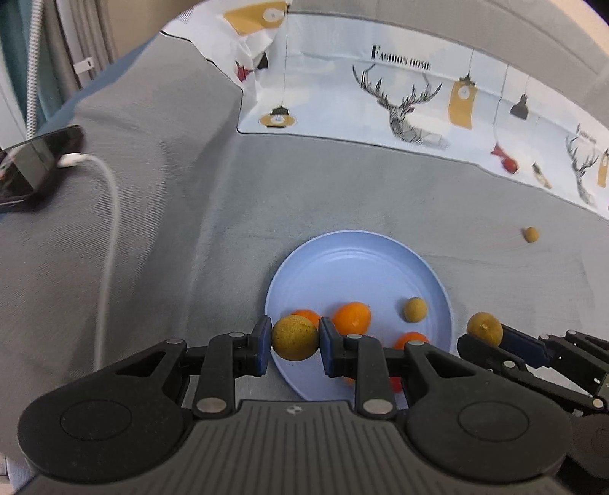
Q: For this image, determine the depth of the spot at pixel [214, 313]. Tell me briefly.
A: It's 264 mm away.
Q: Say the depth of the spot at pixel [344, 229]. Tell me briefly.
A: It's roughly 332 mm from the lens.
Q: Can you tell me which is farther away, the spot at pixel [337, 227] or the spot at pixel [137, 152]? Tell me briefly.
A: The farther one is the spot at pixel [337, 227].
